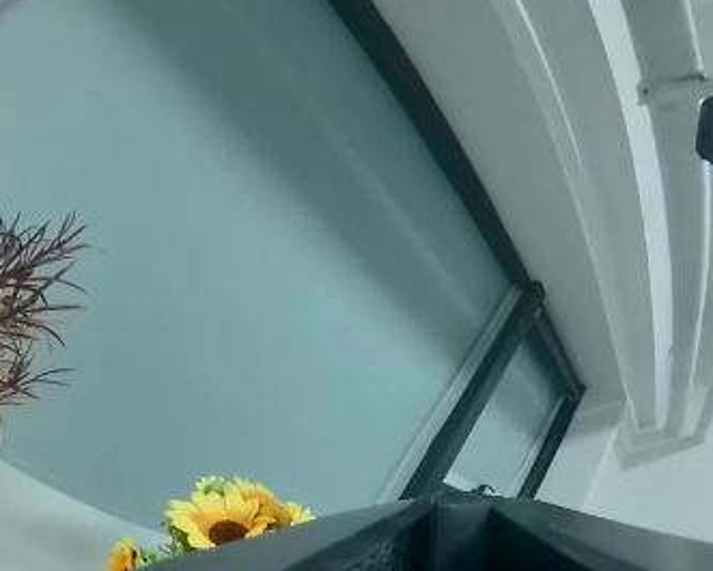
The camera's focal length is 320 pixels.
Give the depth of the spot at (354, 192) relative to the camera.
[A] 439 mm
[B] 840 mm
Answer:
[B]
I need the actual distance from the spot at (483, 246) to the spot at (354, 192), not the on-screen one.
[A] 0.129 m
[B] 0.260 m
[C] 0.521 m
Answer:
[C]
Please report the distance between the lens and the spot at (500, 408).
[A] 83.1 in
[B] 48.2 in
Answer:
[B]
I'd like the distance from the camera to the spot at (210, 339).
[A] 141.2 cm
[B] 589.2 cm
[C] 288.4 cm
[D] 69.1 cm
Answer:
[D]
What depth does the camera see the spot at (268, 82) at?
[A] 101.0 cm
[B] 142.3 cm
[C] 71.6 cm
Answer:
[C]
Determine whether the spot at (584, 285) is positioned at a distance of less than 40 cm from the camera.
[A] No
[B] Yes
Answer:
[A]
